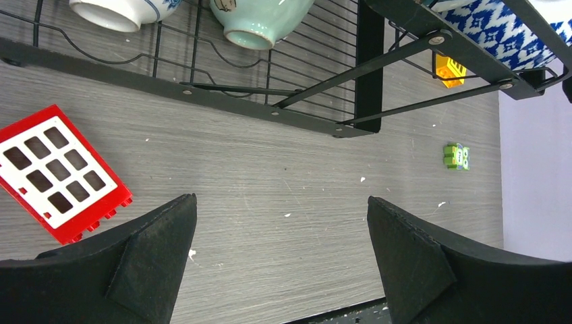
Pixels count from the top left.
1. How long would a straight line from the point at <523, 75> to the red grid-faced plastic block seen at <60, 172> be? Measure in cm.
39
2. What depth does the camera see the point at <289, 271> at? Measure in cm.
38
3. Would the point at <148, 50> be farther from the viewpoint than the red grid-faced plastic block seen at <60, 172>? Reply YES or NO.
YES
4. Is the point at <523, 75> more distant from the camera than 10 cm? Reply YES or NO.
YES
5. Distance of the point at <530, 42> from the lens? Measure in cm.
21
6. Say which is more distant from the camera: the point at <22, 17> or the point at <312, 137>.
point at <312, 137>
